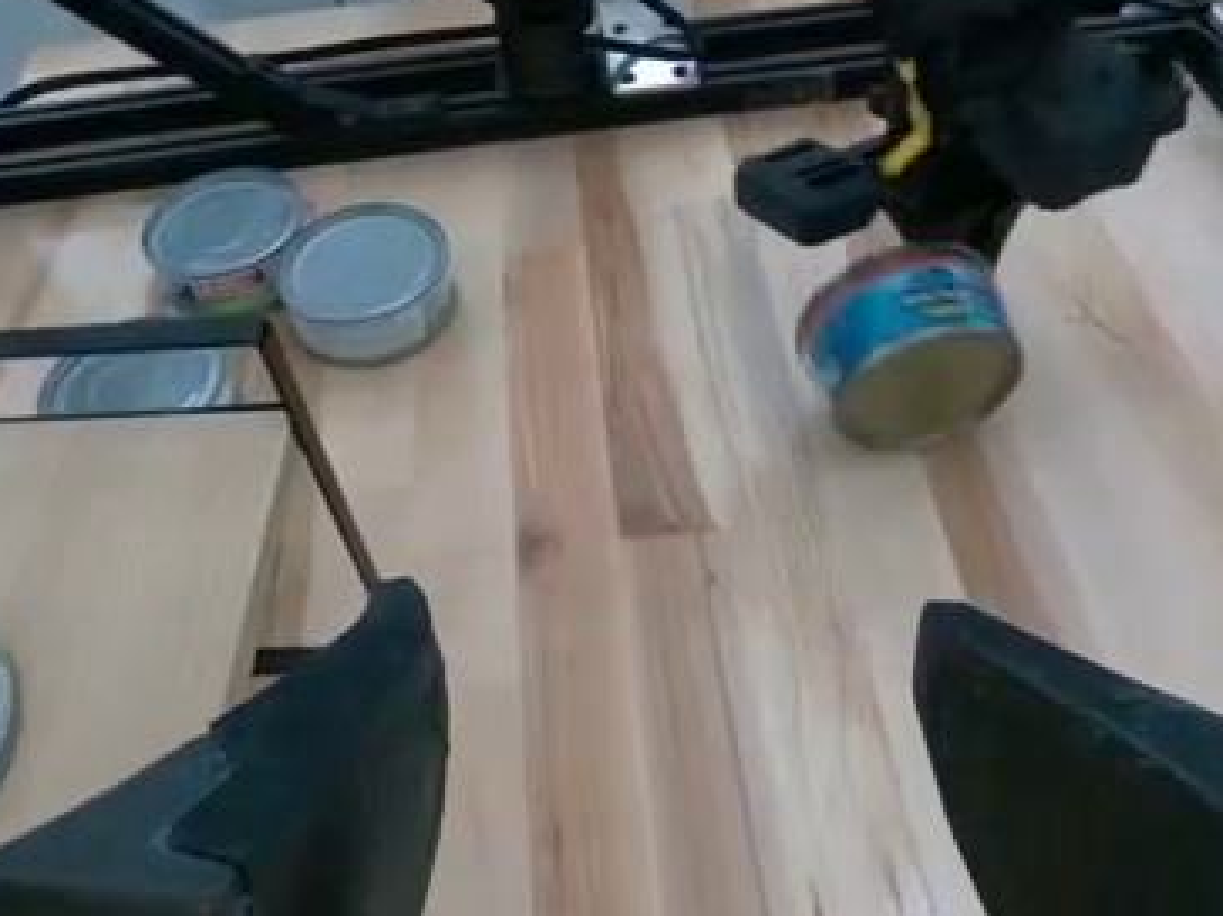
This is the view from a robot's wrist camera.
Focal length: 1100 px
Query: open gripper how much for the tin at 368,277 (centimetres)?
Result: 8
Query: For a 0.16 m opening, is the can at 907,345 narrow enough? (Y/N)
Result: Y.
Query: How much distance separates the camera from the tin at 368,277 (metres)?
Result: 0.53
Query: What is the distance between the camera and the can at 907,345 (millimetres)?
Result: 421
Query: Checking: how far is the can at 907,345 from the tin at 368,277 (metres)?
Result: 0.26
